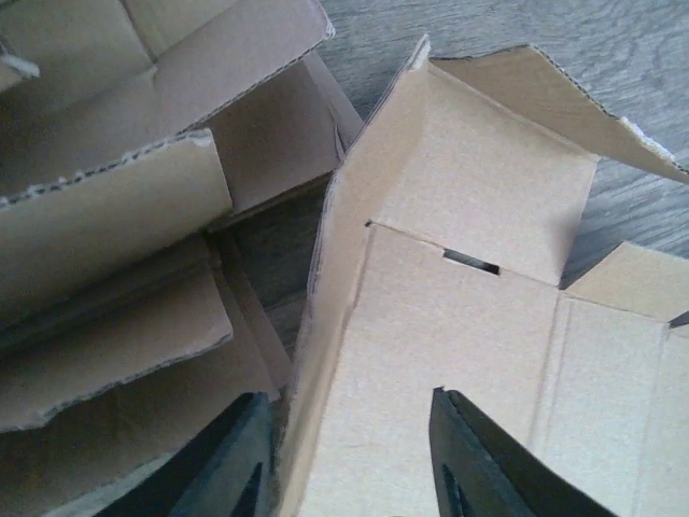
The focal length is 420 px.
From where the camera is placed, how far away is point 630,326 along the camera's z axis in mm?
202

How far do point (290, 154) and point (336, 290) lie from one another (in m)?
0.05

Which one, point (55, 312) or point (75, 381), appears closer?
point (75, 381)

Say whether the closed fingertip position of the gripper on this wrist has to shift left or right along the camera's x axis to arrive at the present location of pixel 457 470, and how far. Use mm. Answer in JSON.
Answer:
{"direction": "right", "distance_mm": 19}

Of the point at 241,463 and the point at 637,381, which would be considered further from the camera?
the point at 637,381

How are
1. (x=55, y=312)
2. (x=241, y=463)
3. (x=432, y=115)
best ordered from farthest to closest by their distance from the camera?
(x=432, y=115)
(x=55, y=312)
(x=241, y=463)

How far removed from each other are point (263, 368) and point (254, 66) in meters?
0.08

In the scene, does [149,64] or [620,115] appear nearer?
[149,64]

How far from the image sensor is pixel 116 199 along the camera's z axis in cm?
7.7

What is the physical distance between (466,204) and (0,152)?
6.49 inches

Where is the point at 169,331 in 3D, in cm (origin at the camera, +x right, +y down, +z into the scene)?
(-4.0, 1.6, 9.5)

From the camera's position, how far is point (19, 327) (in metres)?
0.12

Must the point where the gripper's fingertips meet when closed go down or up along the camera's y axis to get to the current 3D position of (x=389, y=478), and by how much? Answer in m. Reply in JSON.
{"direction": "down", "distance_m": 0.048}

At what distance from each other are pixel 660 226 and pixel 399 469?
6.99 inches

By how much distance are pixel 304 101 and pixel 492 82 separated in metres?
0.08

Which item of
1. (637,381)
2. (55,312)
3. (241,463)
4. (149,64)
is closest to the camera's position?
(241,463)

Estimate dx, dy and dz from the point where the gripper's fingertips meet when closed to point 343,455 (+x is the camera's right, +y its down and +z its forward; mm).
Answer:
(-2, 37, 62)

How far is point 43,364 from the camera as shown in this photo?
10.0cm

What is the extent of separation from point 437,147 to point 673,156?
143mm

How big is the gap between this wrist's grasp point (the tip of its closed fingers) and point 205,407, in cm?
3.7

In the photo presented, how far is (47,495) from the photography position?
0.09 metres

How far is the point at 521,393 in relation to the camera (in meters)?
0.18

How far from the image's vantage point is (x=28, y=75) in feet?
0.35

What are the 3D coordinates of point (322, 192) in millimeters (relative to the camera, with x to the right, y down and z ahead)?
(-11, -28, 170)

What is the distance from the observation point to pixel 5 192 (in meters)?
0.12

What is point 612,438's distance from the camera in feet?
0.65

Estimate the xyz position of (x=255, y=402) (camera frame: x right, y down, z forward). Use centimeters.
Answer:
(-1.9, 2.8, 8.5)
